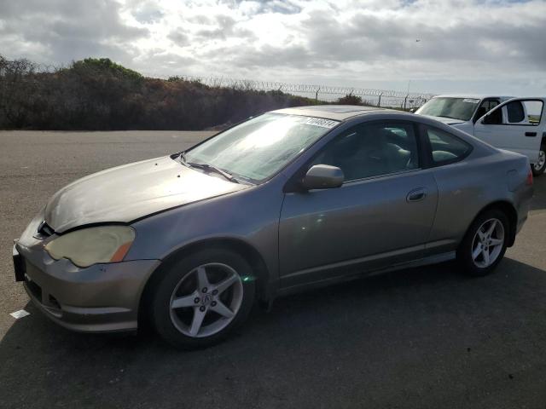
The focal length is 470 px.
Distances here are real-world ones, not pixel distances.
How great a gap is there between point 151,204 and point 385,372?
1812 millimetres

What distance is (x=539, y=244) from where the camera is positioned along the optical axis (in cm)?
570

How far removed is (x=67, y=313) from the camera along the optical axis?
2795 millimetres

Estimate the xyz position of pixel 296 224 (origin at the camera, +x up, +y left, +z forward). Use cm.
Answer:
(-14, -16, 326)

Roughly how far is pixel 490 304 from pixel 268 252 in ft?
6.88

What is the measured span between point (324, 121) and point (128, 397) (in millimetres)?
2452

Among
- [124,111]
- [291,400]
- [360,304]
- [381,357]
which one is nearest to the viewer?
[291,400]

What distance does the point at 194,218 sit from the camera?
116 inches

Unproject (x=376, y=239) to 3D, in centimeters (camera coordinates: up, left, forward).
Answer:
(-28, -81, 370)

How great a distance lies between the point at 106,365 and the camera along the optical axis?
2.90 meters

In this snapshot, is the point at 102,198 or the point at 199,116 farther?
the point at 199,116

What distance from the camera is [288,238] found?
10.7ft

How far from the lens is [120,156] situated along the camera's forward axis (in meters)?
11.0

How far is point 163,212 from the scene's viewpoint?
293 centimetres

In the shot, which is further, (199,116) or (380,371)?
(199,116)

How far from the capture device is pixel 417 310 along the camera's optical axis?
3.82m

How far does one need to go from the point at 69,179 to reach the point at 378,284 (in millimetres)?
5879

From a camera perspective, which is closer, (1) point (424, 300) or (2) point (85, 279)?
(2) point (85, 279)

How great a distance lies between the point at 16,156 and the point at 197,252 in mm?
8772

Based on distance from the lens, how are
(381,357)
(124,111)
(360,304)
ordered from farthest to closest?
(124,111), (360,304), (381,357)

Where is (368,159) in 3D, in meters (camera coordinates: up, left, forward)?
(0.36, -0.76, 3.76)

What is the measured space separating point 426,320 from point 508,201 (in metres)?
1.63

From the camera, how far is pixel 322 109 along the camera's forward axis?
168 inches
